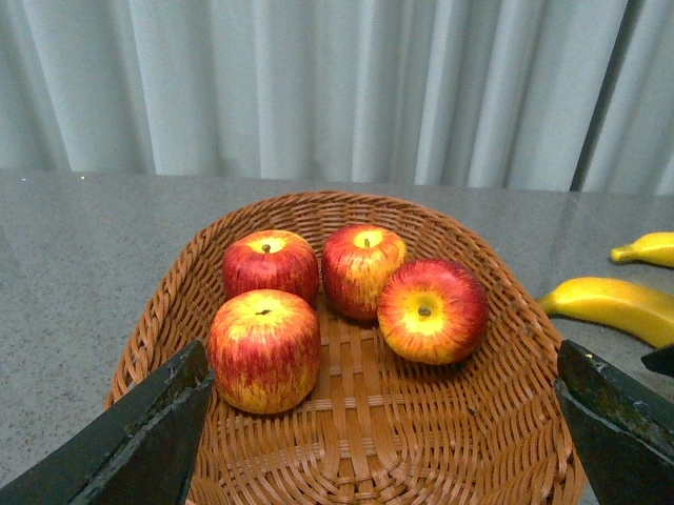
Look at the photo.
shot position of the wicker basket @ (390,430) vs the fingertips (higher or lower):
lower
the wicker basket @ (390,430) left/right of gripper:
right
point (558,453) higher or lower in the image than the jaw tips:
lower
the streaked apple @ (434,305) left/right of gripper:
right
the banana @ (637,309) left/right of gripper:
right
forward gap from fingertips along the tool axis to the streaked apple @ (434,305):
13 cm
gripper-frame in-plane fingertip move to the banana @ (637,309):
24 cm right, 14 cm down
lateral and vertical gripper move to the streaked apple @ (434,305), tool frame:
5 cm right, 8 cm down
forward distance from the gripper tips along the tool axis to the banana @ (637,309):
20 cm
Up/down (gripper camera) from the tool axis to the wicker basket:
down
